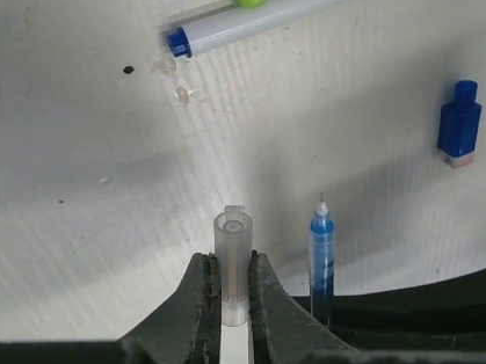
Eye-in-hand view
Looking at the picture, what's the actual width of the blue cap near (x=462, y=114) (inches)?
Looks like 0.7 inches.
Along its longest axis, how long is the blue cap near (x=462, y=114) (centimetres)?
Around 3.4 centimetres long.
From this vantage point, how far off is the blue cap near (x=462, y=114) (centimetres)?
Maybe 19.6 centimetres.
